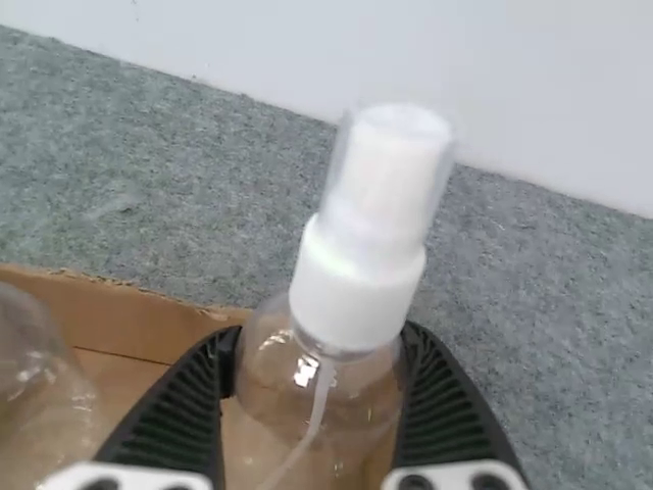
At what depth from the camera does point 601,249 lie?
1.306ft

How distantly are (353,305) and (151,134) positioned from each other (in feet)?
1.114

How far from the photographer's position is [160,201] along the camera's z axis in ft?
1.129

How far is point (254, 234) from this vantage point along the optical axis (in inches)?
13.48

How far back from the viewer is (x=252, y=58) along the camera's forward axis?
0.401 meters

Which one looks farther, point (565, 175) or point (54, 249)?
point (565, 175)

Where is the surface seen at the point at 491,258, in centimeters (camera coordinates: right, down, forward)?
(12.5, 1.0, 37.0)

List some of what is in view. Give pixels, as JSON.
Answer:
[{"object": "cardboard box", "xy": [122, 306]}, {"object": "clear bottle", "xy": [343, 306]}]

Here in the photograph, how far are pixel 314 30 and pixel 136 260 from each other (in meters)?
0.230

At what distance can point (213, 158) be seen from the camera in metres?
0.379

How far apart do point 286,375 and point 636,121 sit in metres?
0.403

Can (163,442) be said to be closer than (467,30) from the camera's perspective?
Yes

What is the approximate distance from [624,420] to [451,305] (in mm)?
128

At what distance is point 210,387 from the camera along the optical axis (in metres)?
0.102

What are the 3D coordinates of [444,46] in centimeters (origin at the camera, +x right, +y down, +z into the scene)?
(8.7, -15.9, 36.9)

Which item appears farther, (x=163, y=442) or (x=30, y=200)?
(x=30, y=200)

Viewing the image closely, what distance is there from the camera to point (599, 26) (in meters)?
0.329

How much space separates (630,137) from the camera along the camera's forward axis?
0.398m
